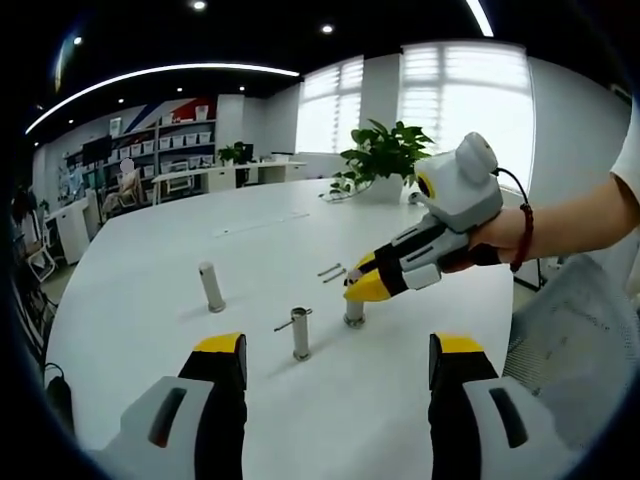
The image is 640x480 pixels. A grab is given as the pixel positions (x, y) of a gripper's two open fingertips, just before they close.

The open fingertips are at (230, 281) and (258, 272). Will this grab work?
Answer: No

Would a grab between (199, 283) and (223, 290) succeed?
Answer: Yes

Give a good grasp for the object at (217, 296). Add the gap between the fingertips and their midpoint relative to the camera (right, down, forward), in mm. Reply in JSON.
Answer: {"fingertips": [[196, 291], [225, 283]], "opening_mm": 41, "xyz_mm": [-153, 54, 227]}

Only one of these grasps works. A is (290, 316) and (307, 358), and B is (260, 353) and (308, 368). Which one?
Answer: A

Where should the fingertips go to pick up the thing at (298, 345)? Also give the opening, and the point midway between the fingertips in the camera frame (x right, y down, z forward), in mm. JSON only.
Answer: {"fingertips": [[279, 341], [319, 329]], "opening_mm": 40, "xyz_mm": [-32, 84, 181]}

